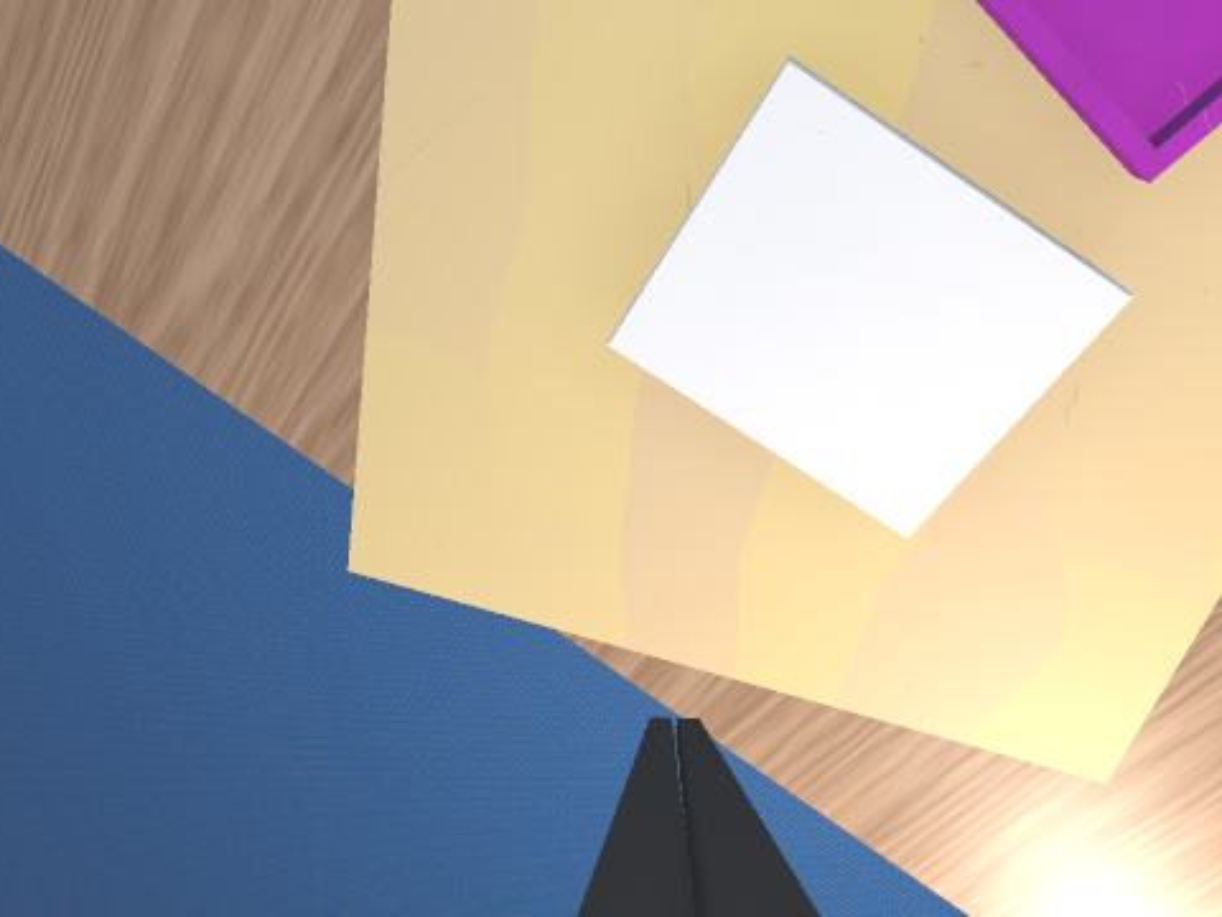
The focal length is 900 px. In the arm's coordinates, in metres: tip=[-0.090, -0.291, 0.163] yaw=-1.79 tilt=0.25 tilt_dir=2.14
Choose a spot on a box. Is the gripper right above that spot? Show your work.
Box: at (861, 304)
Spot straight below the gripper: (735, 386)
Offset right in the image ≈ 0.036 m
Offset up in the image ≈ 0.040 m
Image right, in the arm's axes = (cos(yaw), sin(yaw)) = (cos(-1.79), sin(-1.79)) = (-0.217, -0.976)
Image up, in the arm's axes = (-sin(yaw), cos(yaw)) = (0.976, -0.217)
Move = offset right × image right + offset up × image up = 0.036 × (-0.217, -0.976) + 0.040 × (0.976, -0.217) = (0.031, -0.044) m
New position = tip + move = (-0.090, -0.291) + (0.031, -0.044) = (-0.059, -0.335) m
Length of the move = √(0.031² + (-0.044)²) = 0.054 m
Lined up (within 0.02 m)? 0.054 ≥ 0.02, so no
